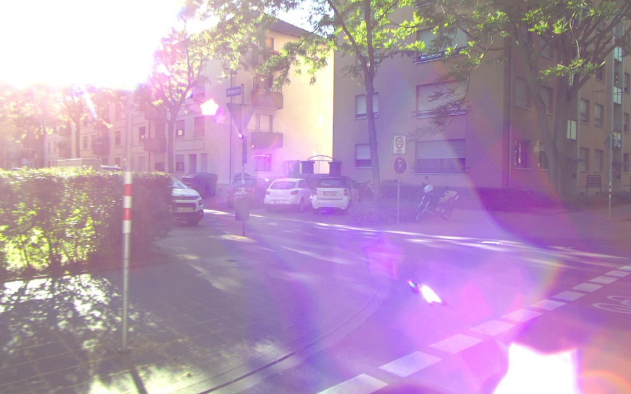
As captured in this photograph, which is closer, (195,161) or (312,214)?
(312,214)

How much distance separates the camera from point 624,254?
31.3 feet

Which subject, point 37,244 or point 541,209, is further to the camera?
point 541,209

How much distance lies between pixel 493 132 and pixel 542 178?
459cm

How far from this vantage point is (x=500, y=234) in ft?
42.3

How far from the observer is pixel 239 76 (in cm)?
3246

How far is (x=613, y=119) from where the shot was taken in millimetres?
32312

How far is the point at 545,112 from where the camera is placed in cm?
2489

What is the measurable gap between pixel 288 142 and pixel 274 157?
180 cm

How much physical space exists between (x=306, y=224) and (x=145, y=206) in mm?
8263

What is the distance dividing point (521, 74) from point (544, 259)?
17093 mm

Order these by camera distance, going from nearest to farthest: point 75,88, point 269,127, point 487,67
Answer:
point 487,67 → point 269,127 → point 75,88

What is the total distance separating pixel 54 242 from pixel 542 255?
8.34 meters

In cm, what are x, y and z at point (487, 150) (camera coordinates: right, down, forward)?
(805, -214, 2260)

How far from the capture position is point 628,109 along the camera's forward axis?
111ft

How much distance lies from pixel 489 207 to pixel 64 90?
40.7m

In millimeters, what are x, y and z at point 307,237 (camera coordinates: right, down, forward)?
(-205, 901, 11103)

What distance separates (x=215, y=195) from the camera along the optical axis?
29.7 m

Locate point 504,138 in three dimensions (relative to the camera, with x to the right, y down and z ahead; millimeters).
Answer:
(8592, -2588, 22004)

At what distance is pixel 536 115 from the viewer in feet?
79.0

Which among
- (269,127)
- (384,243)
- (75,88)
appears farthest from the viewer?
(75,88)

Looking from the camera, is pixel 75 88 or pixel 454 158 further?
pixel 75 88

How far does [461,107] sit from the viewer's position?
23.5 metres
